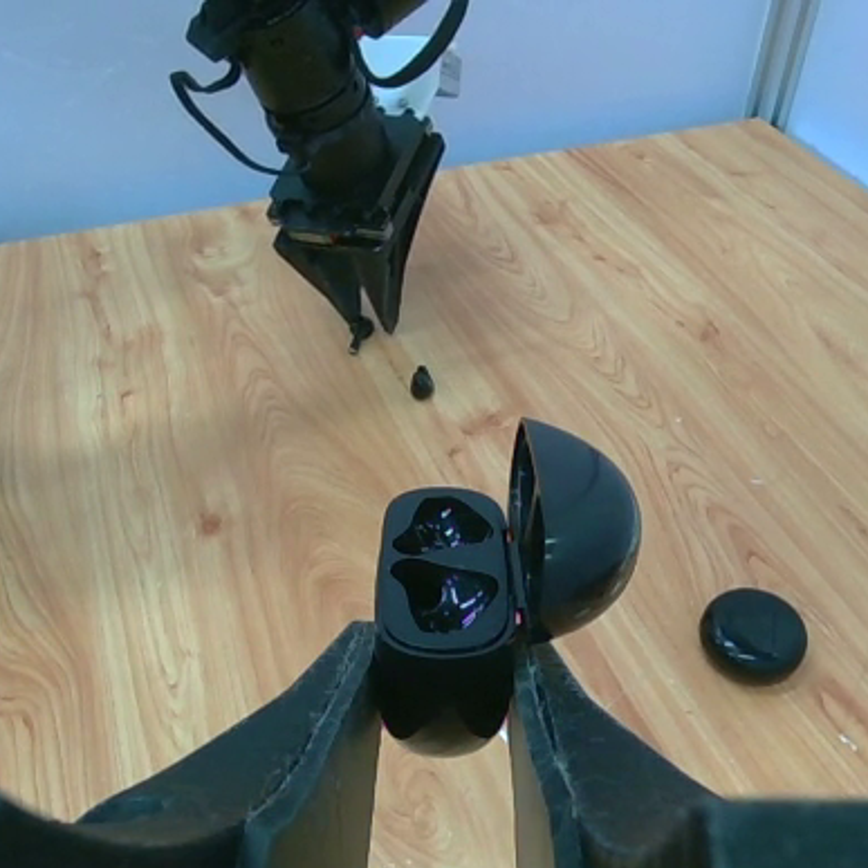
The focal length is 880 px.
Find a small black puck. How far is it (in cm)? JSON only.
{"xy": [752, 629], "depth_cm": 40.2}
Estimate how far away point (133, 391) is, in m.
0.54
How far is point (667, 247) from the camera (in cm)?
67.0
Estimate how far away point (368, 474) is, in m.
0.49
